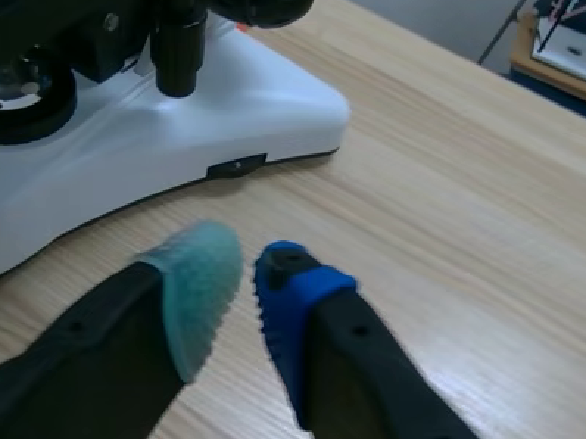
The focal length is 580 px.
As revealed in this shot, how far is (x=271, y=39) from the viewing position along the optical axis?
50.2 cm

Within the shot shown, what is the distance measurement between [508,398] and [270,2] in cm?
26.3

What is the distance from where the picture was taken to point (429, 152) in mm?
452

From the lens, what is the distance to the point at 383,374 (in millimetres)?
79

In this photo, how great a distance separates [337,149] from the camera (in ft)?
1.426

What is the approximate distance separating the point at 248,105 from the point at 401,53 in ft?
0.692

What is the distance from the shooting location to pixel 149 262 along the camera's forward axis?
0.108 meters

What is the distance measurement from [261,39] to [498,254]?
0.265m

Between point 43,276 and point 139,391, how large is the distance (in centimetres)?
25.5

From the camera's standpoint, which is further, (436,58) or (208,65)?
(436,58)

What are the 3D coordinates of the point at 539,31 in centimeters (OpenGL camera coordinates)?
(46.9, 35.7, -110.9)

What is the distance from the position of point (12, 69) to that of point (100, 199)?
0.080m

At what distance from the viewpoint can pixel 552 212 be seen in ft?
1.435

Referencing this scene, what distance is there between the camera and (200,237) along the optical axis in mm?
121

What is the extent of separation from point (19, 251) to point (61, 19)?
153 millimetres

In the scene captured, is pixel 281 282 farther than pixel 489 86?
No

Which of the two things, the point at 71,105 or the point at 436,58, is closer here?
the point at 71,105

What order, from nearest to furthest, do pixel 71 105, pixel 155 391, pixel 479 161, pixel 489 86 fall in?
pixel 155 391, pixel 71 105, pixel 479 161, pixel 489 86

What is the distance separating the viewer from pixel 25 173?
28.5 cm

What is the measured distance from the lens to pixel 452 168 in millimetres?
446

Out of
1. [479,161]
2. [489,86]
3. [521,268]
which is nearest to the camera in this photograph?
[521,268]

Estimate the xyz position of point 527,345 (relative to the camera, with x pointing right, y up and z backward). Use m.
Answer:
(0.149, -0.080, -0.361)

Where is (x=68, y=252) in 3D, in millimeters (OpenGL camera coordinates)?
(-132, -20, -338)
